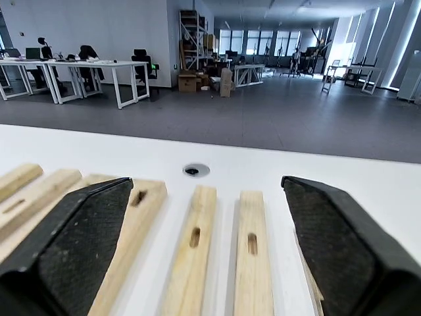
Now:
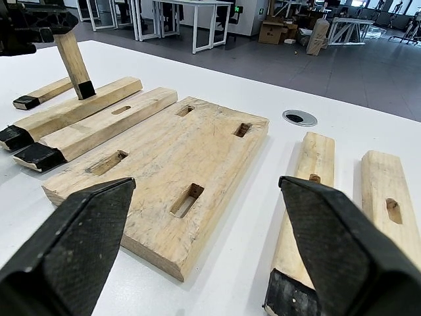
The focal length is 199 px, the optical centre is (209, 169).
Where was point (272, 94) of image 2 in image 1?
[175, 152]
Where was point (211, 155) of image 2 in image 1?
hidden
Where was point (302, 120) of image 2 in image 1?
[198, 171]
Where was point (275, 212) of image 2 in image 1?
[167, 275]
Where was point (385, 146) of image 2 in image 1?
[259, 181]
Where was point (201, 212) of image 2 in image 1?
hidden
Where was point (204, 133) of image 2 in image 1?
hidden
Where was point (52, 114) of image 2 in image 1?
out of view
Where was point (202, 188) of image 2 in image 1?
hidden
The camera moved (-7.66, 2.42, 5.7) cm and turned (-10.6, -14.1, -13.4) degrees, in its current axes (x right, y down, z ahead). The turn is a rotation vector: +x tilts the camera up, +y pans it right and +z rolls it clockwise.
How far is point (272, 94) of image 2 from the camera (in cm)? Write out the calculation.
In image 1: (175, 152)
Lens distortion: small
Corrected for the turn = (175, 152) rotated by (10.6, 14.1, 13.4) degrees = (233, 112)
Disparity in x = 233 - 272 = -39 px
Pixels from centre = 233 - 209 = 24 px
Depth = (focal length * move right - pixels from centre * move ahead) / disparity = (199 * (-7.66) - 24 * 5.7) / (-39) = (-1524.34 - 136.8) / (-39) = -1661.14 / (-39) = 42.6 cm
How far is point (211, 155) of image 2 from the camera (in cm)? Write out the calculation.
In image 1: hidden, so can't triangulate
Depth by eye ≈ 22.2 cm
